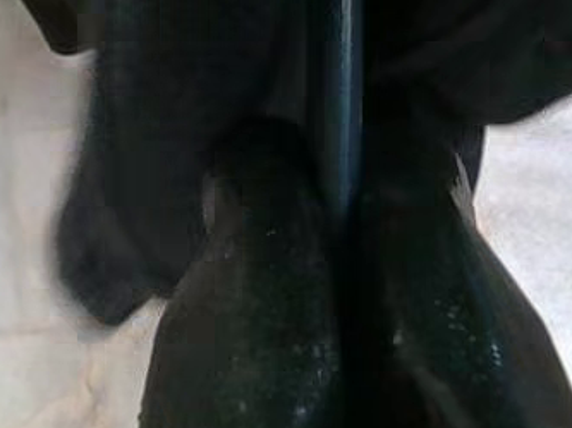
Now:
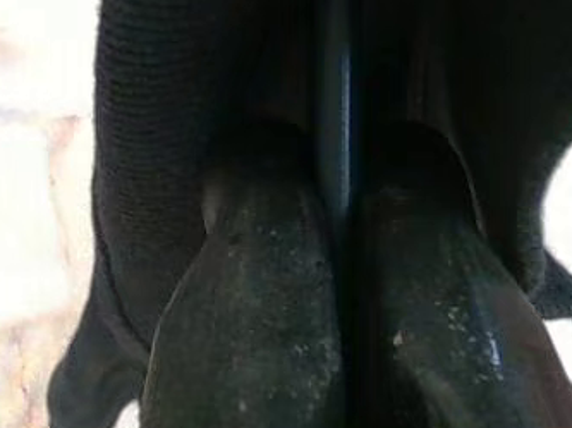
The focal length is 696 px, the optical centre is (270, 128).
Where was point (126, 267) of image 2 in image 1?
on the gripper
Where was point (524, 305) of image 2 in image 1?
on the gripper
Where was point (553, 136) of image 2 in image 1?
on the gripper
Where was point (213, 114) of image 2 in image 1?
on the gripper
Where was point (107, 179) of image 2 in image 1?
on the gripper
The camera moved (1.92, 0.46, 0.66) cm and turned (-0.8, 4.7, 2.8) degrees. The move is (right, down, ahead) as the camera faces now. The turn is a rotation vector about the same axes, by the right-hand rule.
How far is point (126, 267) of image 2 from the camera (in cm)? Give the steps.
In image 1: it moves with the camera, so can't triangulate
Depth ≈ 10.9 cm
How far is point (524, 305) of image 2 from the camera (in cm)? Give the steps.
In image 1: it moves with the camera, so can't triangulate
Depth ≈ 6.1 cm
